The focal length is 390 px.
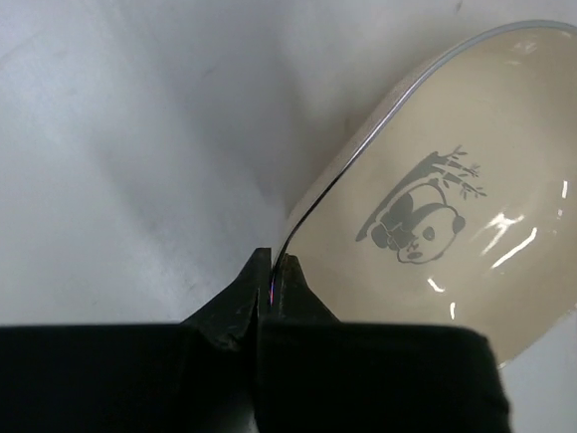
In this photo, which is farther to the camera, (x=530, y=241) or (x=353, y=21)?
(x=530, y=241)

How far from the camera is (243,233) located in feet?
0.557

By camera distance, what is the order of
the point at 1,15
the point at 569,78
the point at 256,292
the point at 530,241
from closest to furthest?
the point at 256,292 → the point at 1,15 → the point at 569,78 → the point at 530,241

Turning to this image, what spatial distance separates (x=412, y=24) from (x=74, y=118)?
12.6 centimetres

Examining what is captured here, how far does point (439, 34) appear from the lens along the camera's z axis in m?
0.143

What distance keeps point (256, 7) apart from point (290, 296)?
9.7 cm

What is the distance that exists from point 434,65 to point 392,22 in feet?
0.075

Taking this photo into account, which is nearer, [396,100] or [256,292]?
[256,292]

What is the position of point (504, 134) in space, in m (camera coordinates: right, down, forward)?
(0.093, -0.035, 0.166)

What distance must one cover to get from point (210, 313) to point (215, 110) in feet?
0.277

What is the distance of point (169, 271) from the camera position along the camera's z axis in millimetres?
173

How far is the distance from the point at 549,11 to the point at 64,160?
0.627ft

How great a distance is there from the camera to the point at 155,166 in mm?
151

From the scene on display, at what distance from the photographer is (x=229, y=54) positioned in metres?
0.137

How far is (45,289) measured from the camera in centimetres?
16.8

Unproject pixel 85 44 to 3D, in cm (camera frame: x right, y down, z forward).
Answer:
(-6.8, -5.7, 12.9)

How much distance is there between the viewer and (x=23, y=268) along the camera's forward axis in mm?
163

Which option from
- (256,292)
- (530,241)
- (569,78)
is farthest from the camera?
(530,241)

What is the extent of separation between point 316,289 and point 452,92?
0.101m

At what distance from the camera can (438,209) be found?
0.175m

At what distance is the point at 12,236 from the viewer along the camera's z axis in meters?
0.156

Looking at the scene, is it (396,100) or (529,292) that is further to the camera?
(529,292)

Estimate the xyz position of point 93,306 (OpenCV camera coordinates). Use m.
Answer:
(-0.088, 0.040, 0.176)
